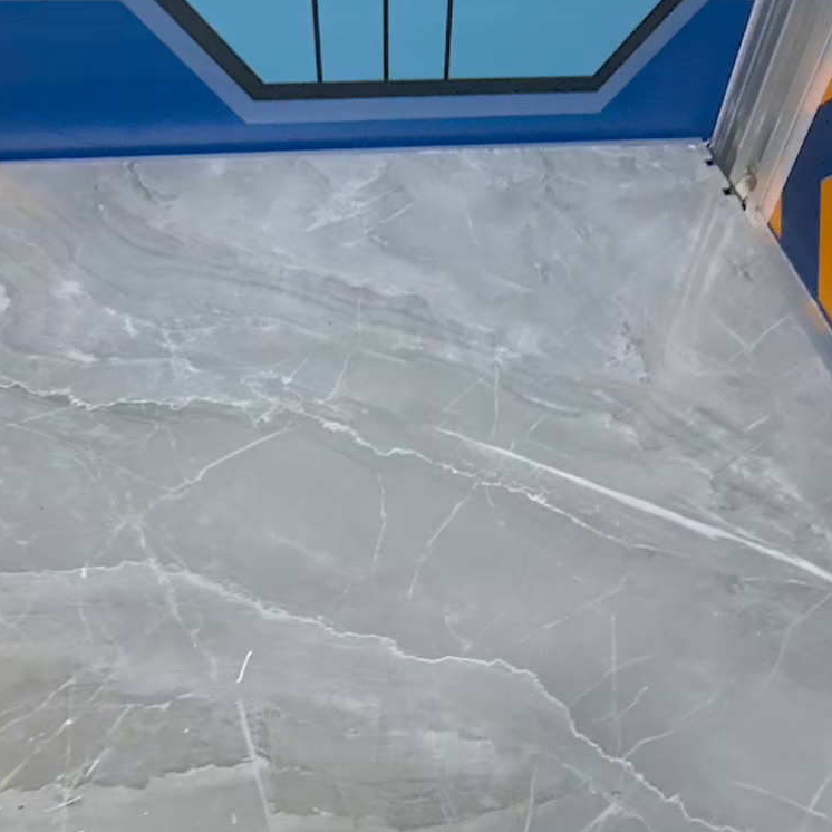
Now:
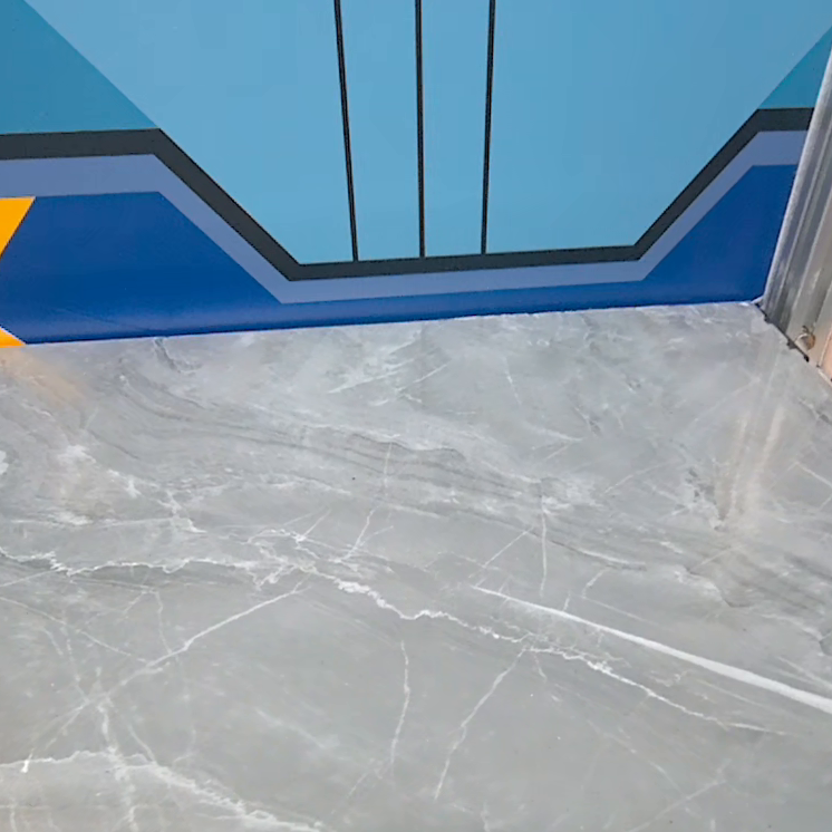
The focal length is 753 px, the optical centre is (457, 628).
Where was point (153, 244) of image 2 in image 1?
[115, 57]
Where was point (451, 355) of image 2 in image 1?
[414, 194]
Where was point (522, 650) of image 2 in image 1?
[475, 483]
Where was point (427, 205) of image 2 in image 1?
[392, 25]
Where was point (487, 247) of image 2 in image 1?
[451, 72]
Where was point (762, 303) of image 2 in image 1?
[710, 142]
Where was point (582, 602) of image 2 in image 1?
[525, 443]
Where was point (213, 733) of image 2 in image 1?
[230, 547]
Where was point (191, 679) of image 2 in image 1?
[207, 503]
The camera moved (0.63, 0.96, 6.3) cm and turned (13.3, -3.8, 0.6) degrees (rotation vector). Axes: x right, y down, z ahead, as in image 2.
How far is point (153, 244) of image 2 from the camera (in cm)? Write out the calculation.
In image 1: (115, 57)
Lens distortion: small, but non-square pixels can throw off triangulation
Depth: about 39.5 cm
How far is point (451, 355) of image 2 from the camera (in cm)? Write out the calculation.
In image 1: (414, 194)
Lens distortion: small, but non-square pixels can throw off triangulation
Depth: about 37.5 cm
